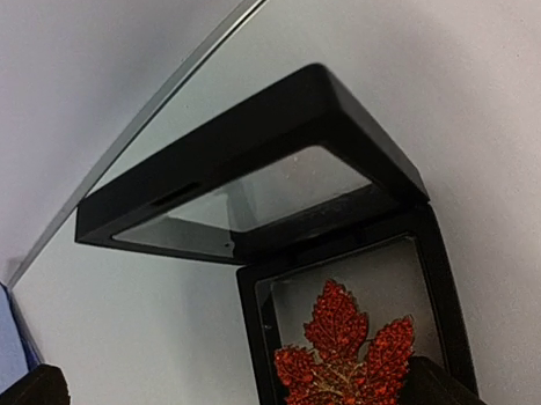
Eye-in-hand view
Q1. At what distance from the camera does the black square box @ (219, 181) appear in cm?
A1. 7.0cm.

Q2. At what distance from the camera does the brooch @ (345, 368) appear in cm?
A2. 10.9cm.

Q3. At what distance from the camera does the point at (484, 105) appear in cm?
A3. 11.3cm.

